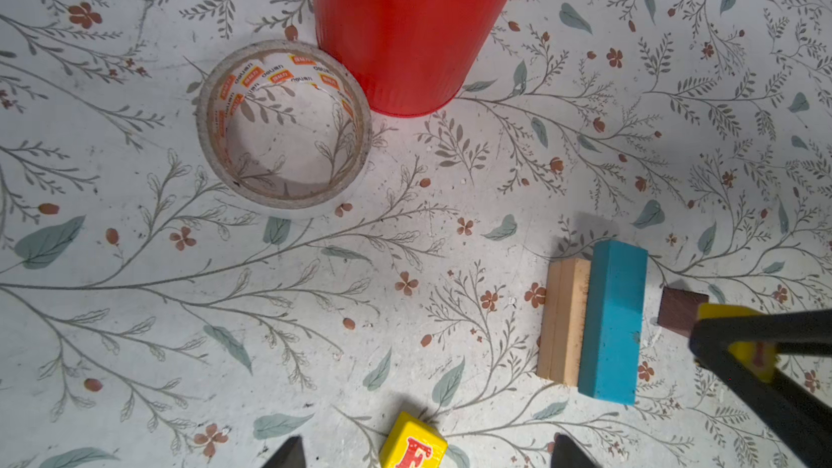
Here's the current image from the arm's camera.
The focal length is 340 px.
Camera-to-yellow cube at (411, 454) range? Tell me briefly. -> 0.190 m, roughly.
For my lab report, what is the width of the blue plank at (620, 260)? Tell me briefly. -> Around 0.033 m, I'd say.
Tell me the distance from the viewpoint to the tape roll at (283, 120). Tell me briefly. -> The camera is 0.210 m from the tape roll at (283, 120).
